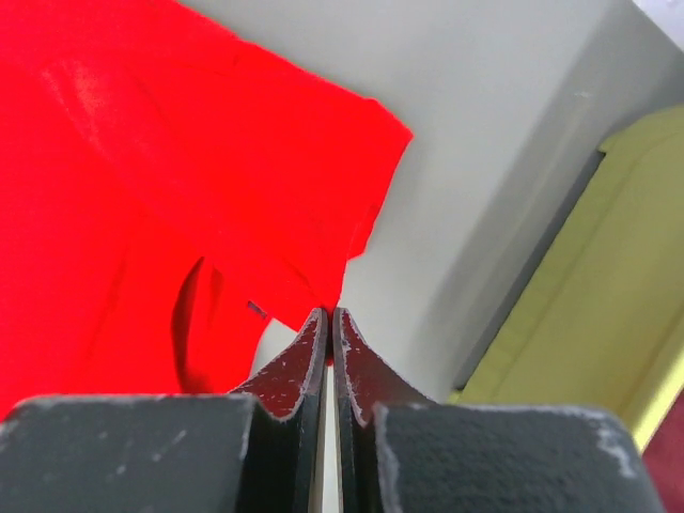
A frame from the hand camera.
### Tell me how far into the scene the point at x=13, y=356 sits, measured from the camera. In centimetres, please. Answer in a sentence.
The point at x=13, y=356 sits 28.2 centimetres from the camera.

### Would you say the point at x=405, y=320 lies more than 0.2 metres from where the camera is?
yes

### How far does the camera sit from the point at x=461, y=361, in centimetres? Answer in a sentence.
The point at x=461, y=361 sits 36.0 centimetres from the camera.

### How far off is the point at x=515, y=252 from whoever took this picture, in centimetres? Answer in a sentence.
The camera is separated from the point at x=515, y=252 by 35.3 centimetres.

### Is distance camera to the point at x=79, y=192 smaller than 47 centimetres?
yes

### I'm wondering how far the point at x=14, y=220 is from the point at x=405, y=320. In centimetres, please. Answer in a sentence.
The real-world distance between the point at x=405, y=320 and the point at x=14, y=220 is approximately 28.4 centimetres.

